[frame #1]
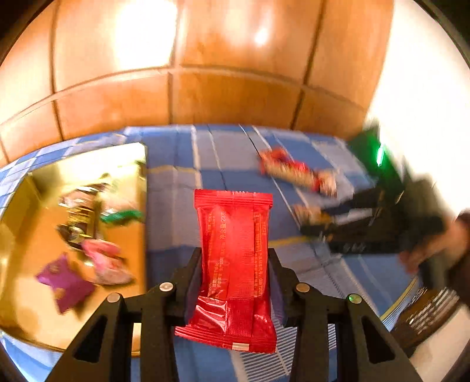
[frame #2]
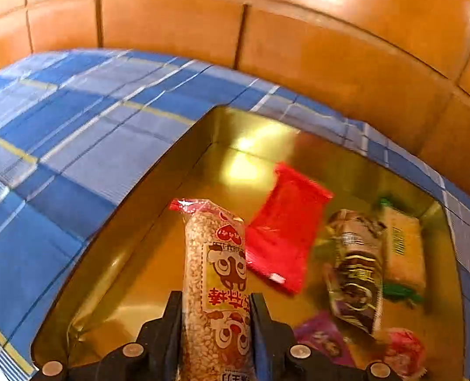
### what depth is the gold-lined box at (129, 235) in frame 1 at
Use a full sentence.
The gold-lined box at (129, 235) in frame 1 is at a depth of 19.3 centimeters.

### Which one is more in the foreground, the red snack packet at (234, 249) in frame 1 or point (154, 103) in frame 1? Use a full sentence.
In the comparison between the red snack packet at (234, 249) in frame 1 and point (154, 103) in frame 1, the closer to the camera is the red snack packet at (234, 249) in frame 1.

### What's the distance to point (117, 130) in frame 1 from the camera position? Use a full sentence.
The z-distance from the camera to point (117, 130) in frame 1 is 40.8 centimeters.

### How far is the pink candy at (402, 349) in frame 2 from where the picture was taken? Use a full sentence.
The estimated depth of the pink candy at (402, 349) in frame 2 from the camera is 14.5 centimeters.

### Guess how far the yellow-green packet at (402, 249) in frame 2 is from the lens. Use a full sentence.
The yellow-green packet at (402, 249) in frame 2 has a depth from the camera of 22.4 centimeters.

